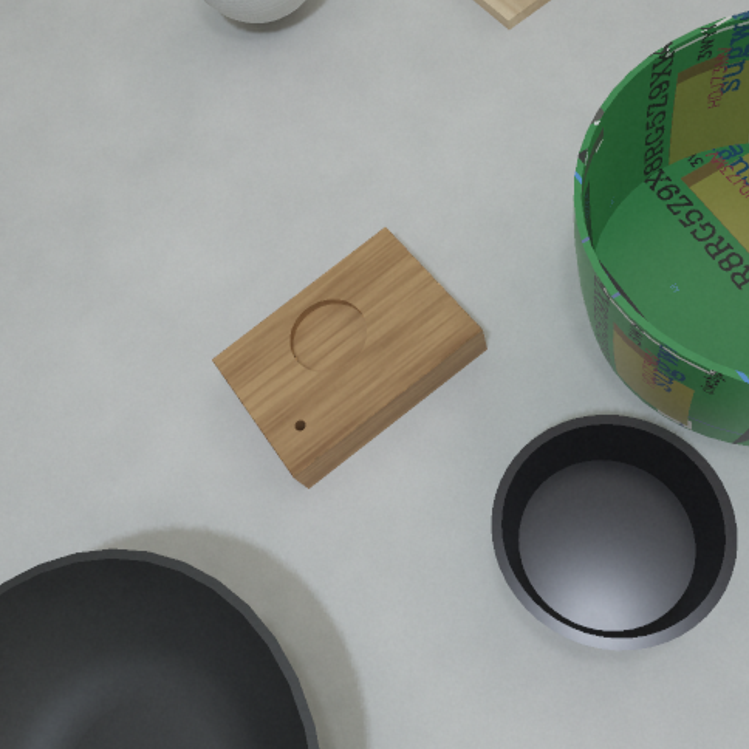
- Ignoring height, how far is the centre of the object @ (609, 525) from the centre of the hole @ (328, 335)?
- approx. 0.117 meters
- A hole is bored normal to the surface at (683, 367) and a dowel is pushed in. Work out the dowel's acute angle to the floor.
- approx. 1°
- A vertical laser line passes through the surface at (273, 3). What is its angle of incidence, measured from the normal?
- approx. 72°
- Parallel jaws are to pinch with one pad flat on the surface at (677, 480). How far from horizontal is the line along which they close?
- approx. 8°
